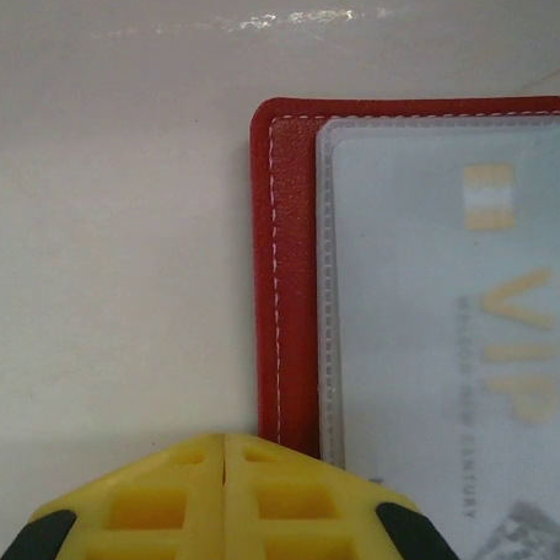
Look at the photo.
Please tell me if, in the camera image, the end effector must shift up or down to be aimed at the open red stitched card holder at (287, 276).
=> up
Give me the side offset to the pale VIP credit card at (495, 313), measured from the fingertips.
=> right by 4.6cm
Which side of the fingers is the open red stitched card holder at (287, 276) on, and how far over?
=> right by 1.0cm
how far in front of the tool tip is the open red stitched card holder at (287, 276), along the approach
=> roughly 0.7cm
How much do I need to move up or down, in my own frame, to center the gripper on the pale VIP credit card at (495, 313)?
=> up by 3.0cm
